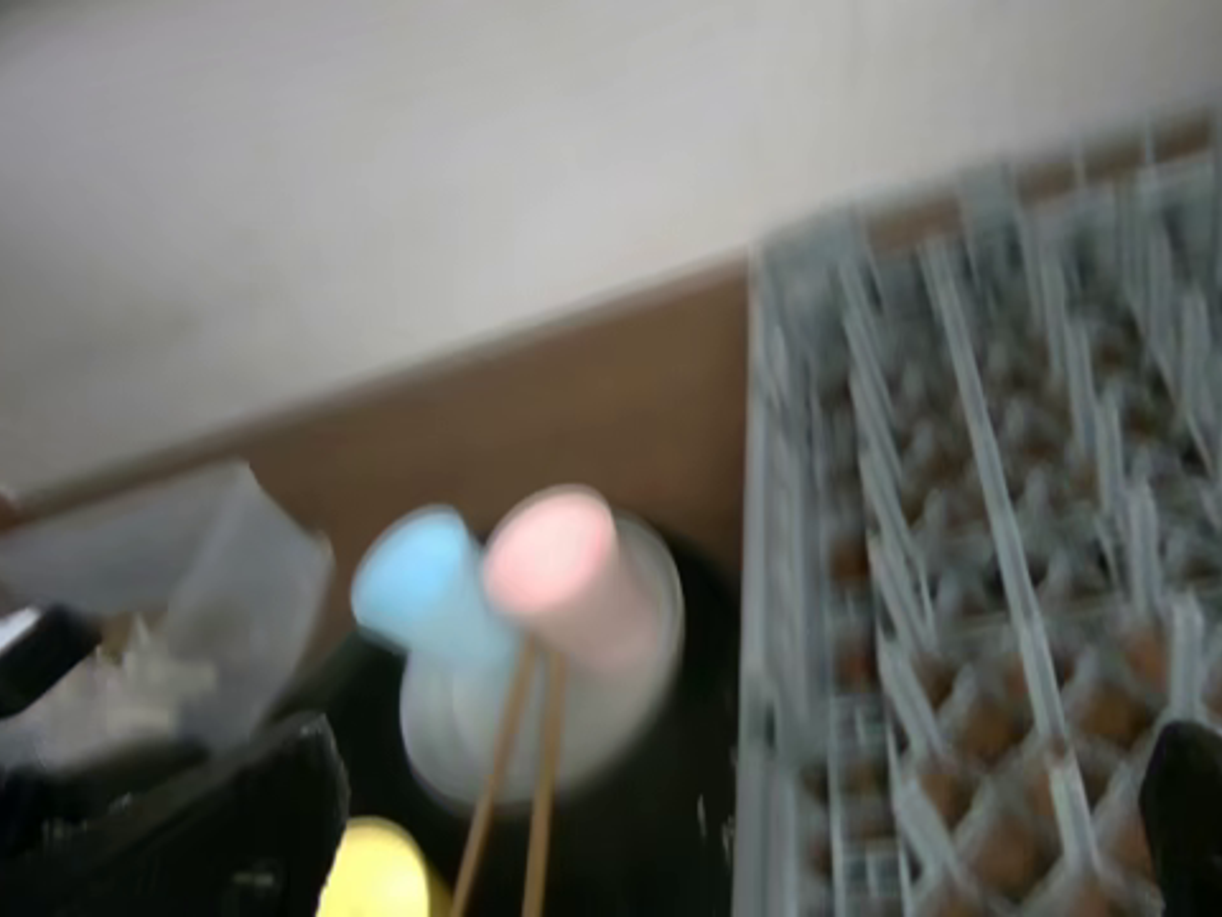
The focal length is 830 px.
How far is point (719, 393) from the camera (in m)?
0.620
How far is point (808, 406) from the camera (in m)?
0.535
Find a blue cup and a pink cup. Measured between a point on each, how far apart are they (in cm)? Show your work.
Blue cup: pixel (423, 610), depth ≈ 44.5 cm
Pink cup: pixel (566, 587), depth ≈ 41.7 cm
Gap in the image plane ≈ 8.5 cm
Depth gap = 44.5 − 41.7 = 2.8 cm
Straight-line distance = √(gap in the image plane² + depth gap²) = √(8.5² + 2.8²) = 8.9 cm
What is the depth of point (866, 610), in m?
0.434
